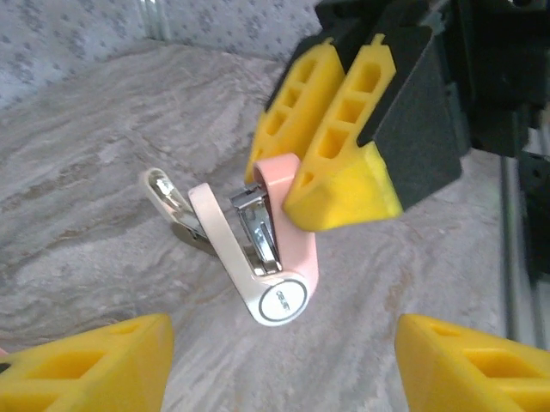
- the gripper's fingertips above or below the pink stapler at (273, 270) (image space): below
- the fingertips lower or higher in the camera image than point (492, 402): higher
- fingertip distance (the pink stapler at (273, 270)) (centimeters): 3.9
